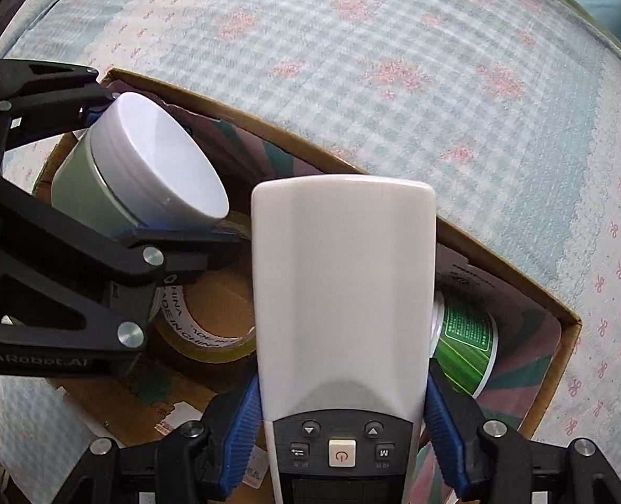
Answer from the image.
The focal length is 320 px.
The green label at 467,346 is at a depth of 146 millimeters.
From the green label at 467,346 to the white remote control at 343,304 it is 92 millimeters.
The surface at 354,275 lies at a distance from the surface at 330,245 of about 11 millimeters.
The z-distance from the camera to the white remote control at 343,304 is 96 millimeters.
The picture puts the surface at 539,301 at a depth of 125 millimeters.
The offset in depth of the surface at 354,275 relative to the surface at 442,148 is -138 millimeters.
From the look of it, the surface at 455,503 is 116 millimeters from the camera.
